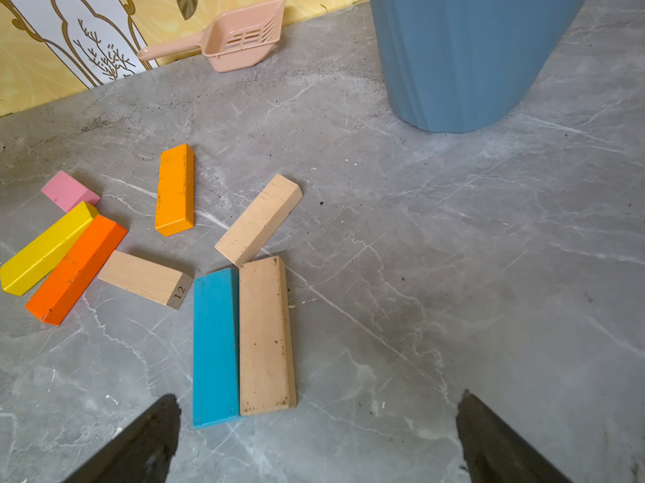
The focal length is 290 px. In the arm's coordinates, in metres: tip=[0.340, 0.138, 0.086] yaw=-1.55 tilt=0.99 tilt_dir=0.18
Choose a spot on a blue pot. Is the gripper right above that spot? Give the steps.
Blue pot: at (465, 46)
Spot straight below the gripper: (344, 414)
Offset right in the image ≈ 0.088 m
Offset up in the image ≈ 0.170 m
Image right, in the arm's axes = (cos(yaw), sin(yaw)) = (cos(-1.55), sin(-1.55)) = (0.021, -1.000)
Image up, in the arm's axes = (-sin(yaw), cos(yaw)) = (1.000, 0.021)
Move = offset right × image right + offset up × image up = 0.088 × (0.021, -1.000) + 0.170 × (1.000, 0.021) = (0.172, -0.084) m
Target = tip + move = (0.340, 0.138) + (0.172, -0.084) = (0.512, 0.054) m
Length of the move = √(0.172² + (-0.084)²) = 0.191 m
Lined up (within 0.02 m)? 0.191 ≥ 0.02, so no
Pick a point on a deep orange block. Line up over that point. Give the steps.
Deep orange block: at (61, 289)
Spot straight below the gripper: (344, 414)
Offset right in the image ≈ -0.221 m
Offset up in the image ≈ 0.081 m
Image right, in the arm's axes = (cos(yaw), sin(yaw)) = (cos(-1.55), sin(-1.55)) = (0.021, -1.000)
Image up, in the arm's axes = (-sin(yaw), cos(yaw)) = (1.000, 0.021)
Move = offset right × image right + offset up × image up = -0.221 × (0.021, -1.000) + 0.081 × (1.000, 0.021) = (0.076, 0.223) m
Target = tip + move = (0.340, 0.138) + (0.076, 0.223) = (0.416, 0.361) m
Length of the move = √(0.076² + 0.223²) = 0.236 m
Already lined up (within 0.02 m)? 0.236 ≥ 0.02, so no
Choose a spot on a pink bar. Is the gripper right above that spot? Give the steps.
Pink bar: at (67, 192)
Spot straight below the gripper: (344, 414)
Offset right in the image ≈ -0.275 m
Offset up in the image ≈ 0.186 m
Image right, in the arm's axes = (cos(yaw), sin(yaw)) = (cos(-1.55), sin(-1.55)) = (0.021, -1.000)
Image up, in the arm's axes = (-sin(yaw), cos(yaw)) = (1.000, 0.021)
Move = offset right × image right + offset up × image up = -0.275 × (0.021, -1.000) + 0.186 × (1.000, 0.021) = (0.180, 0.279) m
Target = tip + move = (0.340, 0.138) + (0.180, 0.279) = (0.520, 0.417) m
Length of the move = √(0.180² + 0.279²) = 0.332 m
Lined up (within 0.02 m)? 0.332 ≥ 0.02, so no
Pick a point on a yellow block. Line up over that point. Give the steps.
Yellow block: at (25, 270)
Spot straight below the gripper: (344, 414)
Offset right in the image ≈ -0.273 m
Offset up in the image ≈ 0.102 m
Image right, in the arm's axes = (cos(yaw), sin(yaw)) = (cos(-1.55), sin(-1.55)) = (0.021, -1.000)
Image up, in the arm's axes = (-sin(yaw), cos(yaw)) = (1.000, 0.021)
Move = offset right × image right + offset up × image up = -0.273 × (0.021, -1.000) + 0.102 × (1.000, 0.021) = (0.096, 0.275) m
Target = tip + move = (0.340, 0.138) + (0.096, 0.275) = (0.436, 0.413) m
Length of the move = √(0.096² + 0.275²) = 0.291 m
Already lined up (within 0.02 m)? 0.291 ≥ 0.02, so no
